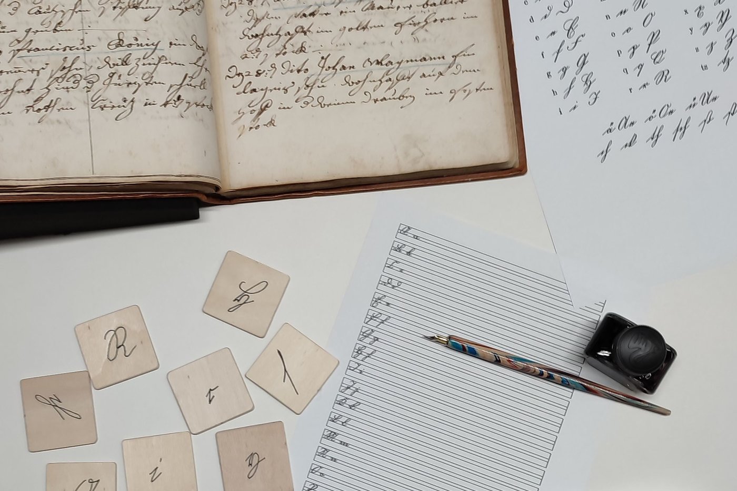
How long do you think the marbled pen barrel at <547, 374> is? Use cm.

17.3 cm

What gripper opening do I need for the black inkwell lid at <639, 350>? Use cm.

3.7 cm

For a two-finger grasp, how wide is the marbled pen barrel at <547, 374>? Use cm.

0.9 cm

